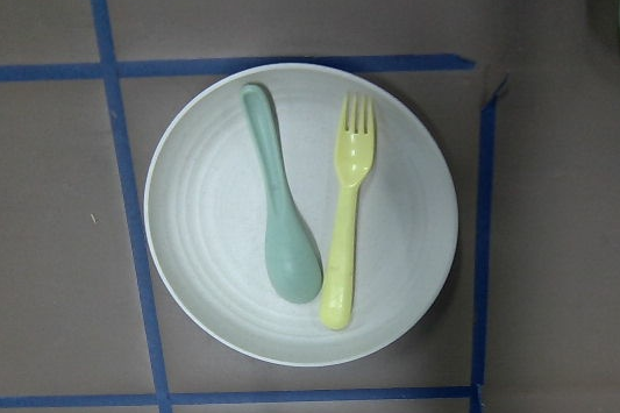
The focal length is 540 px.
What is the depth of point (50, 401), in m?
0.43
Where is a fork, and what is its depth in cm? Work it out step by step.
Position in the image: (353, 152)
Edge pixels: (338, 330), (359, 96)
Apparent span = sqrt((359 - 338)**2 + (330 - 96)**2) = 235 px
Real span ~ 16.7 cm
Depth = focal length * real span / apparent span = 540 * 16.7 / 235 = 38.4 cm
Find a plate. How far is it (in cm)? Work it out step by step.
Position in the image: (205, 209)
Edge pixels: (150, 164), (450, 265)
Apparent span = sqrt((450 - 150)**2 + (265 - 164)**2) = 317 px
Real span ~ 21.2 cm
Depth = focal length * real span / apparent span = 540 * 21.2 / 317 = 36.1 cm
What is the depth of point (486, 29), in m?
0.35
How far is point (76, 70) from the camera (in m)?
0.35
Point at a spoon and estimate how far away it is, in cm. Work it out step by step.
Position in the image: (293, 262)
Edge pixels: (244, 85), (303, 302)
Apparent span = sqrt((303 - 244)**2 + (302 - 85)**2) = 225 px
Real span ~ 15.7 cm
Depth = focal length * real span / apparent span = 540 * 15.7 / 225 = 37.7 cm
